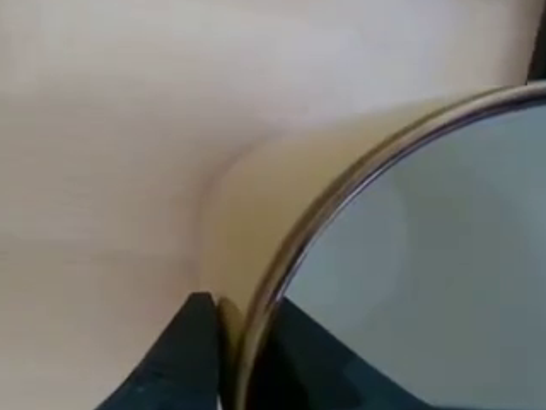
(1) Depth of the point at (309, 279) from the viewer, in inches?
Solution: 4.9 inches
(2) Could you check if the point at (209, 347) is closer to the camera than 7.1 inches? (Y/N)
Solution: Y
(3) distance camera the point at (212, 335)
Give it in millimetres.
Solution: 82 millimetres
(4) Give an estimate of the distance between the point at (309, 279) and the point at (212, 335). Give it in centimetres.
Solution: 4.6 centimetres
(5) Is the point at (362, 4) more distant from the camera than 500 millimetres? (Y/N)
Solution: N
